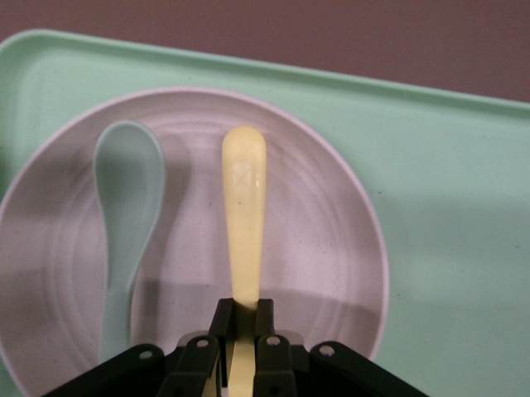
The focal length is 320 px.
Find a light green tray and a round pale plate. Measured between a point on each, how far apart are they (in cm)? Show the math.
Light green tray: at (439, 157), depth ≈ 18.1 cm
Round pale plate: at (325, 269), depth ≈ 18.2 cm
Offset across the image ≈ 9.1 cm
Depth offset = 18.2 − 18.1 = 0.1 cm
Total distance = √(offset across the image² + depth offset²) = √(9.1² + 0.1²) = 9.1 cm
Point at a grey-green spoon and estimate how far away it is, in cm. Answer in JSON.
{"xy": [129, 165], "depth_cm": 15.7}
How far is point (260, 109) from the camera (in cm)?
15.3
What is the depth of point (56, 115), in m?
0.178
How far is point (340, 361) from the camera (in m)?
0.103
